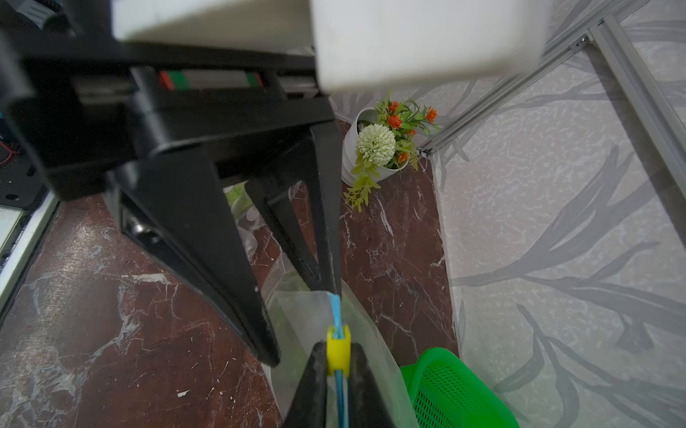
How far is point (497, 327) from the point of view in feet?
1.671

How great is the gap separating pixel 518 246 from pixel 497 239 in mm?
46

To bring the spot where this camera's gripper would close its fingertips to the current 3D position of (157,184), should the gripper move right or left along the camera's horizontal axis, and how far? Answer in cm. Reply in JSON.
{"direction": "left", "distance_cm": 4.5}

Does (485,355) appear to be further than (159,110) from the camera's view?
Yes

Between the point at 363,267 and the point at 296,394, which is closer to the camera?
the point at 296,394

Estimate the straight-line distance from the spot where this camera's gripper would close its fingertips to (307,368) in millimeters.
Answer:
20

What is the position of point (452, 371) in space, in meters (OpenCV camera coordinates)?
(0.196, 0.243, 0.401)

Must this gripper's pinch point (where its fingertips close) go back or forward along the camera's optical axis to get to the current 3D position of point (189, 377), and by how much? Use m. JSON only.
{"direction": "forward", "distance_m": 0.210}

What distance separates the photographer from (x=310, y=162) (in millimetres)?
104

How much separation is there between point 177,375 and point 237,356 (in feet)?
0.231

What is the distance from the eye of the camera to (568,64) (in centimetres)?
48.6

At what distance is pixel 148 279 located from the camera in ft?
1.040

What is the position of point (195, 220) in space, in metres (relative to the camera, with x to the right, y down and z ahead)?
(-0.039, 0.001, 0.068)

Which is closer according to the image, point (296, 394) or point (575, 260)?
point (296, 394)

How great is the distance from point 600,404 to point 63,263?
0.766 meters

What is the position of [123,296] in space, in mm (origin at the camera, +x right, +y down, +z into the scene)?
(-265, 95, 300)

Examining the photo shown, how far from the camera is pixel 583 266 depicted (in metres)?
0.413

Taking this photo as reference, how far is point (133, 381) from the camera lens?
0.922 feet

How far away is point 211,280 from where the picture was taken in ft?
0.240

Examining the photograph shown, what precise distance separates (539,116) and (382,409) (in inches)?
26.42

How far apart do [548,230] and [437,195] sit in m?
0.264

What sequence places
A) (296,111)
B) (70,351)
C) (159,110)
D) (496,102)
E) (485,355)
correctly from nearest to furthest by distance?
(159,110) → (296,111) → (70,351) → (485,355) → (496,102)

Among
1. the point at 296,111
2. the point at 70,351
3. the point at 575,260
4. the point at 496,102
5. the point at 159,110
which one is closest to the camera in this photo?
the point at 159,110

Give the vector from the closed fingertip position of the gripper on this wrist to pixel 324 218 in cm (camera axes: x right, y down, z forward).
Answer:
(-0.5, -4.9, 1.1)

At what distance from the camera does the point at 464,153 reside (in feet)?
2.178

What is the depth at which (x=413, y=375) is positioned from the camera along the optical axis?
360mm

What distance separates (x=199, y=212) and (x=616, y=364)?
588 mm
